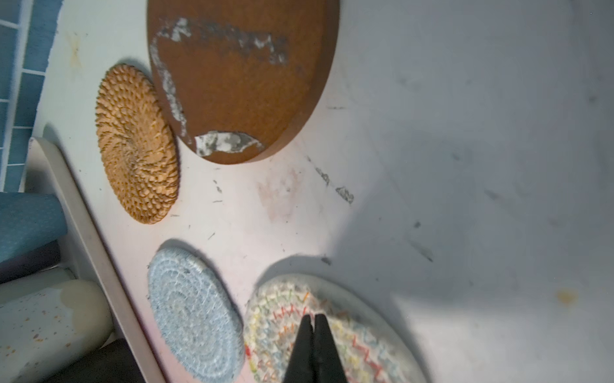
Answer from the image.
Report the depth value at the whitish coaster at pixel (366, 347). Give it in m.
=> 0.094m from the camera.
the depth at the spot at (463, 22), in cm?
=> 6.8cm, roughly.
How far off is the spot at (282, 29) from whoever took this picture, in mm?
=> Roughly 86mm.
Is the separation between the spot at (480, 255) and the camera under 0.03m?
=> no
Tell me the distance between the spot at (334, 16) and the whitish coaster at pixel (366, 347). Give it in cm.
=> About 12.6cm.
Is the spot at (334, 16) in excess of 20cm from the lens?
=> no
